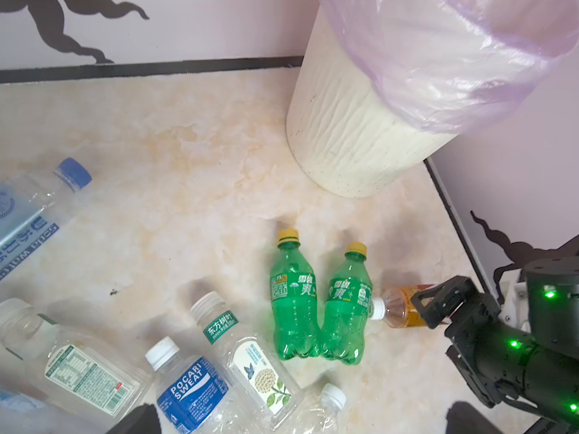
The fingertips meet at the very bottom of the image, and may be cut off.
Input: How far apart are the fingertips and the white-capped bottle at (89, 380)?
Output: Close to 28.8 centimeters.
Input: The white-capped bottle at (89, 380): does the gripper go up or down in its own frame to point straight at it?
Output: The gripper should go down.
